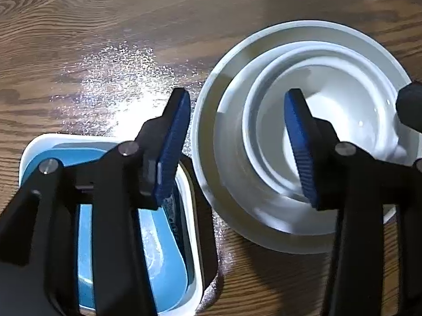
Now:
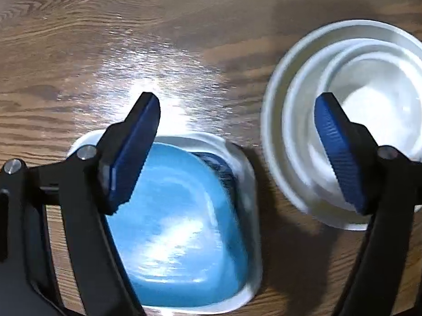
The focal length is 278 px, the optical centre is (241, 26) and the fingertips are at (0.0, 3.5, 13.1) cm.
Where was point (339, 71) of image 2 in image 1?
[277, 77]
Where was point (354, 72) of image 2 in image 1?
[301, 79]
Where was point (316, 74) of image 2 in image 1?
[253, 82]
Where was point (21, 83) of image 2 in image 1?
out of view
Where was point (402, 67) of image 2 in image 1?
[352, 72]
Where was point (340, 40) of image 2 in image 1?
[285, 43]
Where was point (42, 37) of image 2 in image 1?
[4, 41]
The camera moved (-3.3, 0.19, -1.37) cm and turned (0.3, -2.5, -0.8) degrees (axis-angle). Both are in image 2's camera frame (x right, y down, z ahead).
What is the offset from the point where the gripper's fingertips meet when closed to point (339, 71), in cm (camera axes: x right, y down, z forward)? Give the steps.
Same point in image 1: (277, 77)
Lens distortion: too large to triangulate
Depth ≈ 17.2 cm
Right of the camera ≈ 6.4 cm
Down from the camera ≈ 3.0 cm
Offset = (right, down, depth) − fingertips = (6.4, 3.0, 17.2) − (0.0, 3.5, 13.1) = (6.4, -0.5, 4.1) cm
Between the fingers? no
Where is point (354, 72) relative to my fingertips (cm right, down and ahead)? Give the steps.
Same point in image 1: (301, 79)
Lens distortion: too large to triangulate
Depth ≈ 17.8 cm
Right of the camera ≈ 7.8 cm
Down from the camera ≈ 3.2 cm
Offset = (right, down, depth) − fingertips = (7.8, 3.2, 17.8) − (0.0, 3.5, 13.1) = (7.8, -0.3, 4.7) cm
Between the fingers? no
